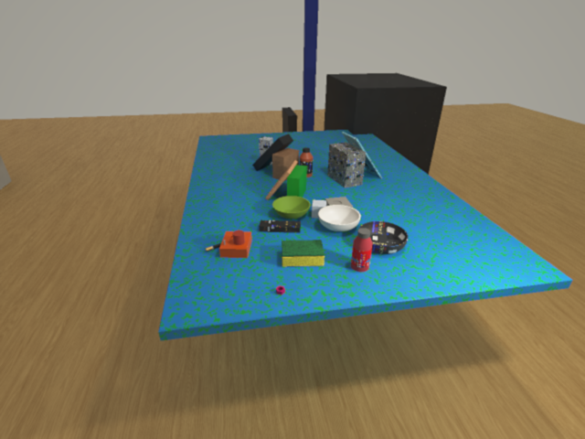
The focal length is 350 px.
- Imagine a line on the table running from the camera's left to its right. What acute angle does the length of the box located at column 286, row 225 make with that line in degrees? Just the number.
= 3
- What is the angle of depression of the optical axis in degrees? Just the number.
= 29
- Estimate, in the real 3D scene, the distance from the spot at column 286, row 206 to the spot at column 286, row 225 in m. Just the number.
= 0.142
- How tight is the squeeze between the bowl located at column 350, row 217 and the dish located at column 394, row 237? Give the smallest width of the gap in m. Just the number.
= 0.016
